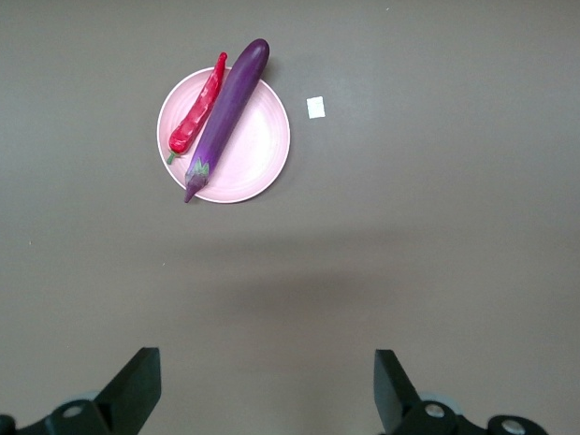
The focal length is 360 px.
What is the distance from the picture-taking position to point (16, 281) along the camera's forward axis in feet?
2.001

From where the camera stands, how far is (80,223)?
59.1cm

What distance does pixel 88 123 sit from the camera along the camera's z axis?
567mm

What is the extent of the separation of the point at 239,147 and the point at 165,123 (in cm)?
11.5

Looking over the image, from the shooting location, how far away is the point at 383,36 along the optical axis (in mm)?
536

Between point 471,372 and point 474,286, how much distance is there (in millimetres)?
154

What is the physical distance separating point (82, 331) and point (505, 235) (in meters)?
0.724

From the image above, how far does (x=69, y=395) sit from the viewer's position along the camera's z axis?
639 millimetres

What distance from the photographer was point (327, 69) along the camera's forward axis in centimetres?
54.5

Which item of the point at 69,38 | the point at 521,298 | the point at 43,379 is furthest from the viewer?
the point at 43,379

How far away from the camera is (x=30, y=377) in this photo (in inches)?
25.04

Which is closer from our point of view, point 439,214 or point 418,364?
point 439,214

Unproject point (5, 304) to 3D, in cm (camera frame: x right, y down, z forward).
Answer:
(-48.8, 14.9, 61.7)

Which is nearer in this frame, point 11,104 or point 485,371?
point 11,104

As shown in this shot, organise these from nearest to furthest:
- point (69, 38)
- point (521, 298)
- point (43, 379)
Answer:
point (69, 38) < point (521, 298) < point (43, 379)

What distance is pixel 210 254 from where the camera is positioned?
593mm

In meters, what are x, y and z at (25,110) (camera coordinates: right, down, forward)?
(-0.414, -0.167, 0.566)

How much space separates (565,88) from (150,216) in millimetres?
671

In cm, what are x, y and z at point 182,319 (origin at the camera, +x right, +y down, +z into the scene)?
(-18.1, 17.2, 61.2)

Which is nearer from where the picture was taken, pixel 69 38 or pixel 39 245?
pixel 69 38

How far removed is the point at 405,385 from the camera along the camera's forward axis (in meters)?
0.117

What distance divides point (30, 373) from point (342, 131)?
0.681 meters

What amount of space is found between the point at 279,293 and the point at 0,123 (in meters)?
0.518
